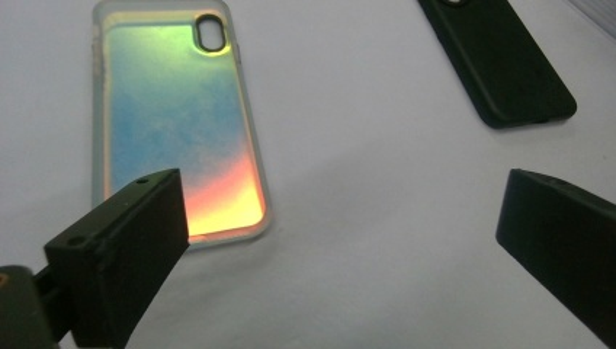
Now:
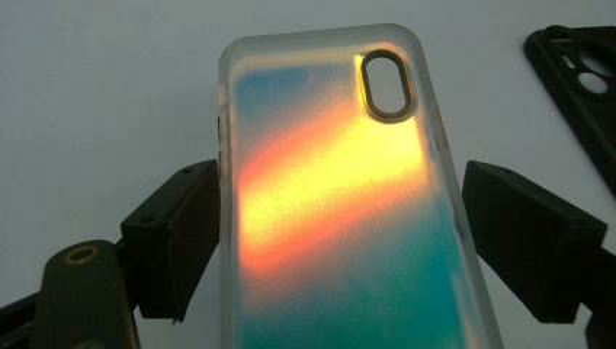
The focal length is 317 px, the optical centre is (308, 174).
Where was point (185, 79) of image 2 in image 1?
out of view
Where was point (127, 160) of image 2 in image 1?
[40, 28]
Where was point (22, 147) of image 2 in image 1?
out of view
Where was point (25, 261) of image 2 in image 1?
out of view
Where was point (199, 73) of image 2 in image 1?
out of view
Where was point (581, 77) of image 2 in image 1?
out of view
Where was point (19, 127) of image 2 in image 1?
out of view
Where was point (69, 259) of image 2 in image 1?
on the gripper
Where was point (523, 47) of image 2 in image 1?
out of view
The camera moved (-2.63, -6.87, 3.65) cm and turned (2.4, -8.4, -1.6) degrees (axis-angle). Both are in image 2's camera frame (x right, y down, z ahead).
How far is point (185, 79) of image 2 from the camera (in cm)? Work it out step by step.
Same point in image 1: out of view, so can't triangulate
Depth ≈ 18.3 cm
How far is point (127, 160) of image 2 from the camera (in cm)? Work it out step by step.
Same point in image 1: (40, 28)
Lens distortion: small
With the camera's turn undone = (40, 28) rotated by (-2.4, 8.4, 1.6) degrees = (118, 51)
Disparity in y = 51 - 160 = -109 px
Pixels from centre = 51 - 174 = -123 px
Depth = (focal length × move down - pixels from centre × move ahead) / disparity = (317 × (-6.87) - (-123) × 3.65) / (-109) = (-2177.79 - (-448.95)) / (-109) = -1728.84 / (-109) = 15.9 cm
